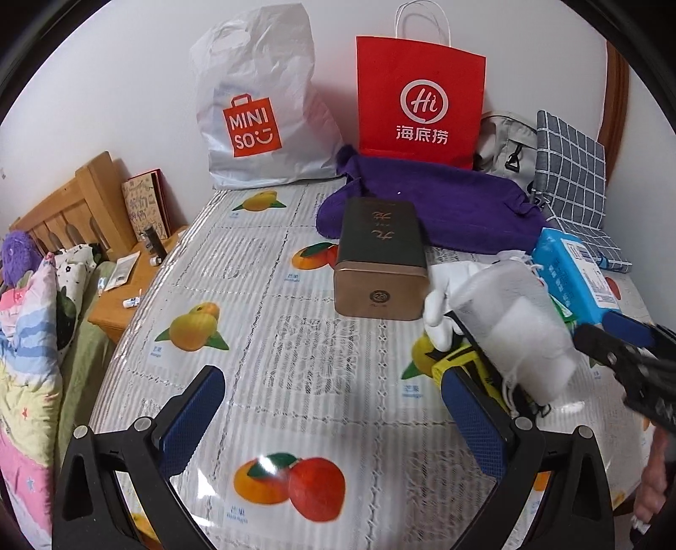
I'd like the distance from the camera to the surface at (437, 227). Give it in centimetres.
The surface at (437, 227) appears at a camera distance of 29.2 cm.
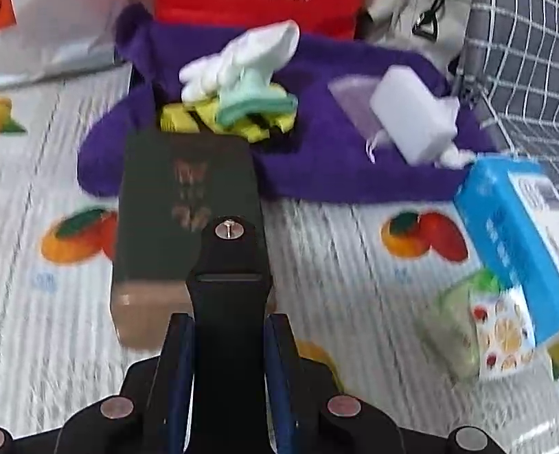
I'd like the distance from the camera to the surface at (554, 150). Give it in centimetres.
The surface at (554, 150) appears at a camera distance of 45.0 cm.
